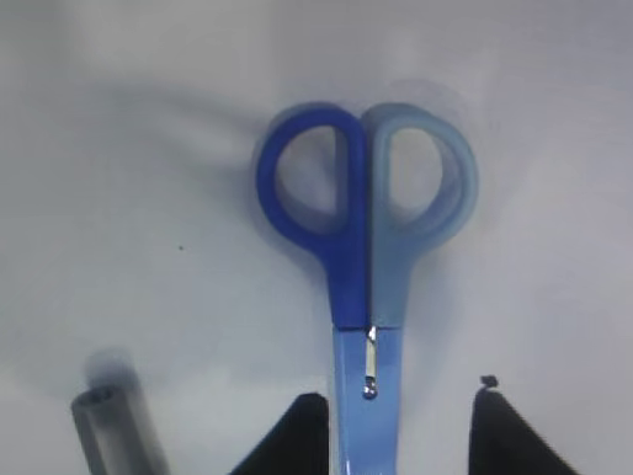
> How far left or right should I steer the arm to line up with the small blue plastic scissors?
0.9 cm to the left
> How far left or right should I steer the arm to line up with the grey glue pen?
7.2 cm to the left
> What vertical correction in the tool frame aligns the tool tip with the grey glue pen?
2.7 cm down
